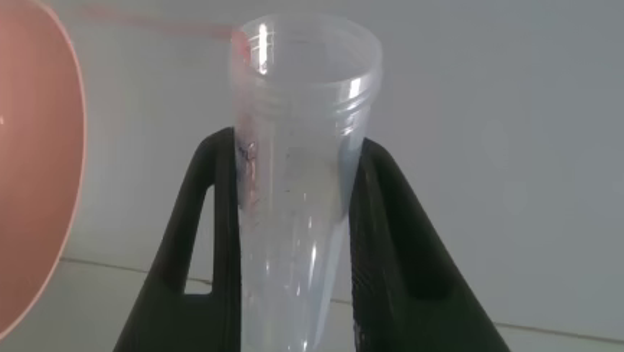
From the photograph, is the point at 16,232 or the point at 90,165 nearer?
the point at 16,232

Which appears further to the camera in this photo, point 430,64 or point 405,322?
point 430,64

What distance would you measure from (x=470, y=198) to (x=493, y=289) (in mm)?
107

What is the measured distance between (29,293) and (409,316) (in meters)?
0.205

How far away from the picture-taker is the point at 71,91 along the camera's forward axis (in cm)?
23.5

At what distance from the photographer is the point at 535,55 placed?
0.318 meters

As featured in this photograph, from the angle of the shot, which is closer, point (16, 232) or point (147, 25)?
point (16, 232)

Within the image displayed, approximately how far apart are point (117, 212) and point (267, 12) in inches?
7.92

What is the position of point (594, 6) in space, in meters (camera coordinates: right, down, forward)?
(0.169, -0.103, 0.303)

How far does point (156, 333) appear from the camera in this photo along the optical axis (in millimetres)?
72

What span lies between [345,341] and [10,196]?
32.5 cm

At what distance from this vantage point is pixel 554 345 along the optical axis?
0.479 meters

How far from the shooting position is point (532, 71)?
1.060 ft

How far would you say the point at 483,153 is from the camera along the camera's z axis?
1.168 ft

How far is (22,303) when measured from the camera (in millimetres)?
206

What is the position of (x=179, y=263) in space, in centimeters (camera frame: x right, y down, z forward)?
(-2.5, 1.6, 8.6)

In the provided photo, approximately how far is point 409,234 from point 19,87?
0.729 feet

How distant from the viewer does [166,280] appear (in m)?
0.081

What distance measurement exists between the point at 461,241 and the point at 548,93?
0.134 meters

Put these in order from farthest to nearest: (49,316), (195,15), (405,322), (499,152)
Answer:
(49,316), (499,152), (195,15), (405,322)

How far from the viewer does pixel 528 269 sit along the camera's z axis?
1.391 ft

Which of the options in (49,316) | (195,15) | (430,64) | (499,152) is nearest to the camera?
(195,15)

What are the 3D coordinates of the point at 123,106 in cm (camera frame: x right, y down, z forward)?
(-13.4, -4.9, 31.7)
